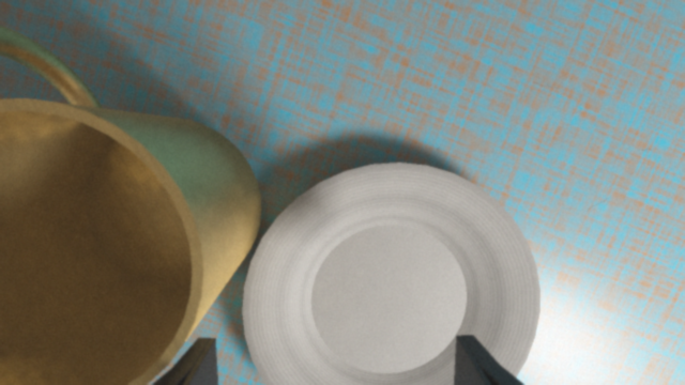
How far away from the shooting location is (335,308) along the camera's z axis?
0.196 metres

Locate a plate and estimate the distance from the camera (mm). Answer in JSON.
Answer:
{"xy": [389, 281], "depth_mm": 195}

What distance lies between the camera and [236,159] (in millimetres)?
169

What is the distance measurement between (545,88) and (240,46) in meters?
0.149

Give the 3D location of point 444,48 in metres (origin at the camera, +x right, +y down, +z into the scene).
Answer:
(0.049, -0.069, 0.184)

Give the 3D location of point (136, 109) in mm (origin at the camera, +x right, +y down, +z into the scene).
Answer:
(-98, -39, 183)

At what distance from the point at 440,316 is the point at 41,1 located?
0.242 metres

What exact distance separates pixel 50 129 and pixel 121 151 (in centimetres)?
5.1

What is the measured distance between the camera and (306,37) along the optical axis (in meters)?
0.181

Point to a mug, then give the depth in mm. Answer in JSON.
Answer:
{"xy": [109, 231], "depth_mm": 186}

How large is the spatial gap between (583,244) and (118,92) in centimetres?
24.4

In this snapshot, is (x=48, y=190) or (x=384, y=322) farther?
(x=384, y=322)

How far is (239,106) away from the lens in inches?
7.24

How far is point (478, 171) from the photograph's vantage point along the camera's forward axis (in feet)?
0.632

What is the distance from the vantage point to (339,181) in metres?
0.174

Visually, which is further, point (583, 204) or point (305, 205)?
point (583, 204)

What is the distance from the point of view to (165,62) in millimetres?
180

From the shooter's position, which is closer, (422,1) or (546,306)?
(422,1)

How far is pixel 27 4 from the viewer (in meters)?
0.174
